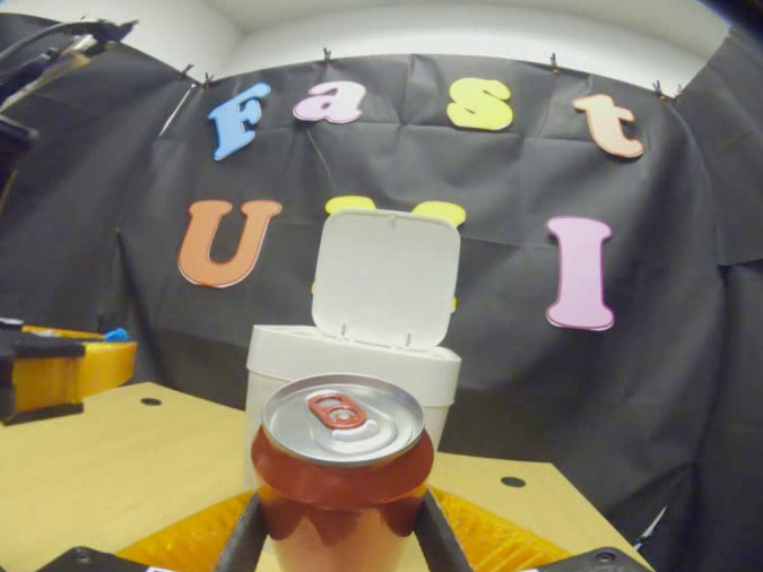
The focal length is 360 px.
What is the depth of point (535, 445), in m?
0.739
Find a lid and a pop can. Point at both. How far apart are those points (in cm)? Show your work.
Lid: at (386, 270), depth ~ 47.4 cm
Pop can: at (340, 455), depth ~ 10.0 cm
Gap in the image plane ~ 14.8 cm
Depth gap = 47.4 - 10.0 = 37.4 cm
Distance = sqrt(gap in the image plane**2 + depth gap**2) = sqrt(14.8**2 + 37.4**2) = 40.2 cm
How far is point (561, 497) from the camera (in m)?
0.549
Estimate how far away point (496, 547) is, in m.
0.087
